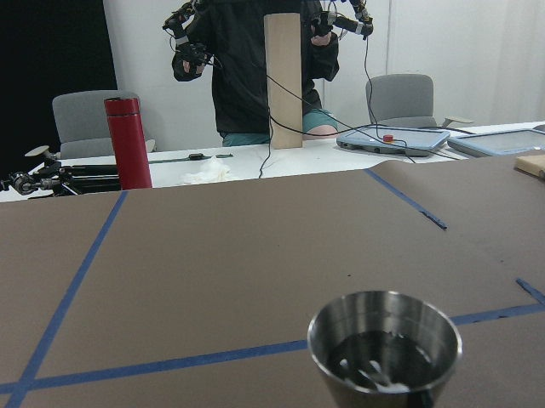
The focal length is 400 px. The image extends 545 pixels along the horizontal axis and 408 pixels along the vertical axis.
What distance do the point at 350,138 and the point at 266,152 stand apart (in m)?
0.269

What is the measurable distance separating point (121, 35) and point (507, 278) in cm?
232.9

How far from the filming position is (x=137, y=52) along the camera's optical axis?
2.224 meters

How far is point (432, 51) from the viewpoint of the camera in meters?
2.600

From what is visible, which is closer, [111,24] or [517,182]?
[517,182]

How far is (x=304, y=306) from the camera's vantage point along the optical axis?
0.339m

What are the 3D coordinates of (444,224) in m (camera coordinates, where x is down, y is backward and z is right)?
(0.022, -0.471, 0.204)

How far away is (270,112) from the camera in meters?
1.240

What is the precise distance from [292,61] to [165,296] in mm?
991

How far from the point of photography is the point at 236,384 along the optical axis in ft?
0.864

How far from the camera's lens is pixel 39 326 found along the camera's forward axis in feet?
1.077

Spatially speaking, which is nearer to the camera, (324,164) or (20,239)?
(20,239)

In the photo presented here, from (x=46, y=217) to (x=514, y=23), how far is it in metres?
3.041

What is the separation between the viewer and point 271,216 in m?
0.520

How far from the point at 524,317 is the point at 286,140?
1016mm

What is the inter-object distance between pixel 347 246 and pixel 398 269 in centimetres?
6.5

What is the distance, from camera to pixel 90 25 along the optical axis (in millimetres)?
2050

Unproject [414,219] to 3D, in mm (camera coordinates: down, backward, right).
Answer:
(17, -492, 175)

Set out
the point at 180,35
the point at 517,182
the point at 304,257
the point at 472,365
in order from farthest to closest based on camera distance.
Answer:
1. the point at 180,35
2. the point at 517,182
3. the point at 304,257
4. the point at 472,365

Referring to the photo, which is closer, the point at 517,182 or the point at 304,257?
the point at 304,257

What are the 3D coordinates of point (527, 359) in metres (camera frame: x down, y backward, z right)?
(0.106, -0.273, 0.176)

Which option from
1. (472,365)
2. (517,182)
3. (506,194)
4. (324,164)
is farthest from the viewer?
(324,164)

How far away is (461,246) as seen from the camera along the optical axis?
1.394ft
